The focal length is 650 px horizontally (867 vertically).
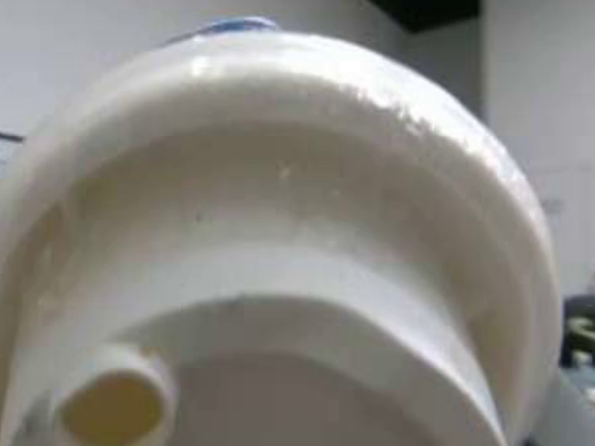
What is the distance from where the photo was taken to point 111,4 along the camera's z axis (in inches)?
137.12

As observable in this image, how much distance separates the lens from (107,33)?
343.4 cm

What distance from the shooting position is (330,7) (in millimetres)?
5704

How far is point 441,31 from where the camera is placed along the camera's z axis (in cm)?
607.4

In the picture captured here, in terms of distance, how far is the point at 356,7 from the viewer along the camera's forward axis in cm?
602.7

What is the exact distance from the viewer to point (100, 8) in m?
3.407
